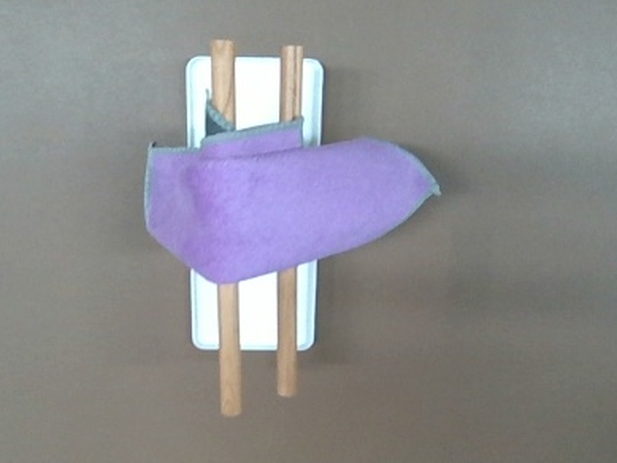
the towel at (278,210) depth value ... 0.382 metres
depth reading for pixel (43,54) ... 0.485 metres
